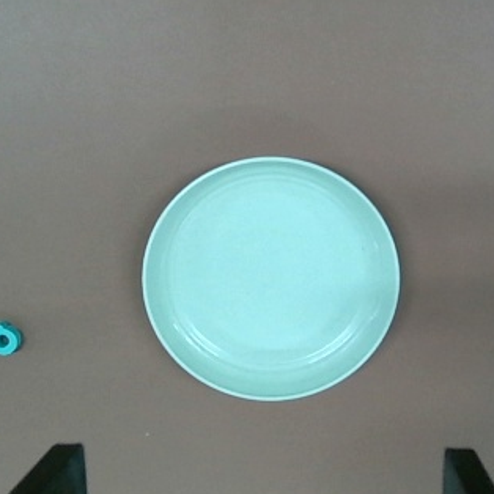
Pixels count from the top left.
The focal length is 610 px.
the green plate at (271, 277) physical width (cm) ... 20
